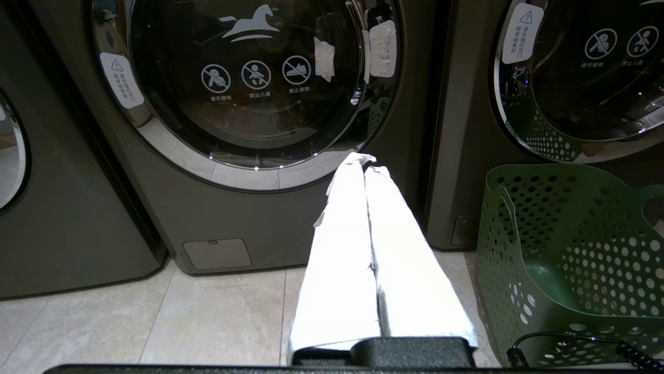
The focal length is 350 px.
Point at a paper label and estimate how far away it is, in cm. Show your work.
Pixel: (384, 40)
Edges: (382, 23), (384, 77)
Size in pixels = sqrt((384 - 382)^2 + (77 - 23)^2) = 54 px
Physical size ≈ 9.3 cm
Distance = focal length * physical size / size in pixels = 350 * 9.3 / 54 = 60.3 cm
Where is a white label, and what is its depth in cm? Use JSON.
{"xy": [116, 65], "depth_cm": 58.0}
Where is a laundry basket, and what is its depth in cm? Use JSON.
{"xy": [570, 252], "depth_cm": 83.0}
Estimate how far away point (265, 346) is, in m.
0.80
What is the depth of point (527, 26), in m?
0.59
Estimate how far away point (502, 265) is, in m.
0.66
